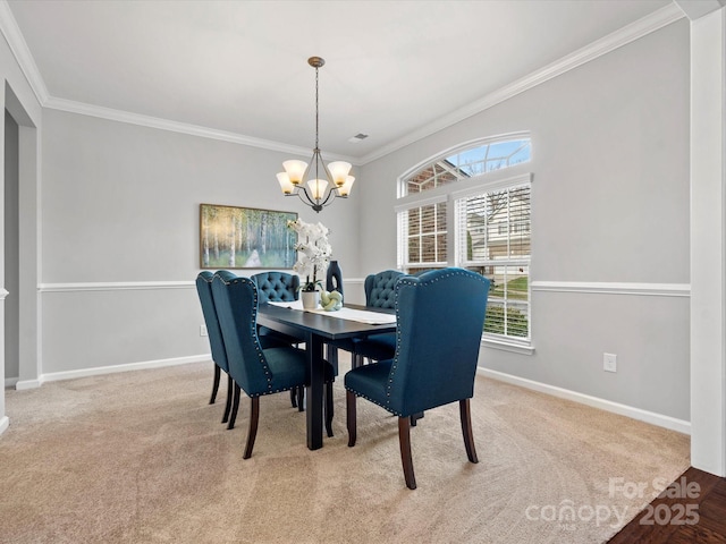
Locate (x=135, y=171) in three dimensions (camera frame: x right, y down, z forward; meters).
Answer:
(-2.44, -1.08, 4.07)

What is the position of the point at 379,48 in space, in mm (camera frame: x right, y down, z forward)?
(122, -1664, 2816)

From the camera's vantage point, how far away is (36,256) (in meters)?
3.49

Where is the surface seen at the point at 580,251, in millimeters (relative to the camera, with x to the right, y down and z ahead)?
(1704, -165, 2975)

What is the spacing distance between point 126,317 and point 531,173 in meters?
4.26

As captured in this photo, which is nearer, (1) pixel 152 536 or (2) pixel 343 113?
(1) pixel 152 536

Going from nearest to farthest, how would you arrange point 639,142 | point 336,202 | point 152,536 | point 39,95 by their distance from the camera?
point 152,536, point 639,142, point 39,95, point 336,202

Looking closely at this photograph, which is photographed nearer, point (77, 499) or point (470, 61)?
point (77, 499)

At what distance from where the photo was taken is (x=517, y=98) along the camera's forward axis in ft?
11.2

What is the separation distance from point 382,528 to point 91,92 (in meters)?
4.26

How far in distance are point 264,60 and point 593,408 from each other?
3.68 metres

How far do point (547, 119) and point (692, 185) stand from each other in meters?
1.47

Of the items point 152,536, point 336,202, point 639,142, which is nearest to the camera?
point 152,536

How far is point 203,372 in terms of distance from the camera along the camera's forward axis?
3939 millimetres

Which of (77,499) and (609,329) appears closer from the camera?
(77,499)

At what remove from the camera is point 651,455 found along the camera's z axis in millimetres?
2127

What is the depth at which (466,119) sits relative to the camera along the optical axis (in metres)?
3.92

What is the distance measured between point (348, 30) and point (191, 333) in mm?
3516

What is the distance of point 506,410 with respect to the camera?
2.82 m

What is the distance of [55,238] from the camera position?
369 cm

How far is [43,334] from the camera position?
3654 millimetres

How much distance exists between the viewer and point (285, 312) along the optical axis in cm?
285

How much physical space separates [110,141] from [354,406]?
12.4 feet
